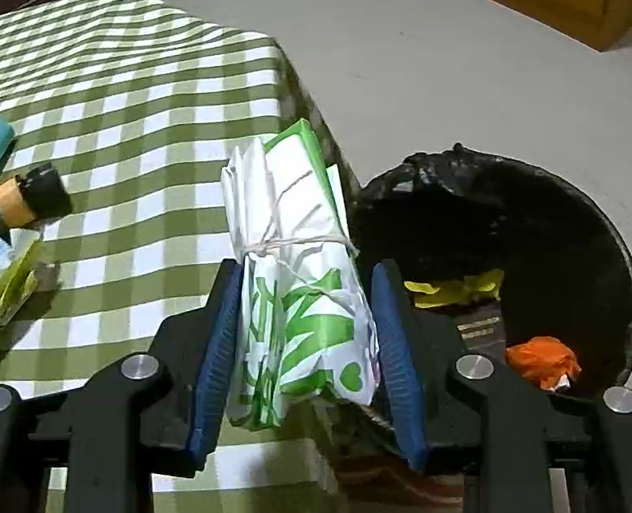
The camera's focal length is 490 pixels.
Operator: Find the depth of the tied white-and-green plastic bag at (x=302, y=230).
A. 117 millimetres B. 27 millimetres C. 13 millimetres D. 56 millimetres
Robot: A. 117 millimetres
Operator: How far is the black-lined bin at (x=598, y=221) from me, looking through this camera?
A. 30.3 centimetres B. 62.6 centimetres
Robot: A. 30.3 centimetres
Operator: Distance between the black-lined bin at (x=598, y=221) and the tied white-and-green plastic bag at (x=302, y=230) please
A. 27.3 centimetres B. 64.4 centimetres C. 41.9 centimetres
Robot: A. 27.3 centimetres
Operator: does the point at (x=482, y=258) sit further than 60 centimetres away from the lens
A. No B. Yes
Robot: A. No
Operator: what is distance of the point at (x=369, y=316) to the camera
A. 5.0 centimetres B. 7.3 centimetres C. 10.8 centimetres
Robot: C. 10.8 centimetres
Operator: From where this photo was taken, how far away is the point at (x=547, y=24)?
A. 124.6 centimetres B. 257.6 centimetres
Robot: A. 124.6 centimetres
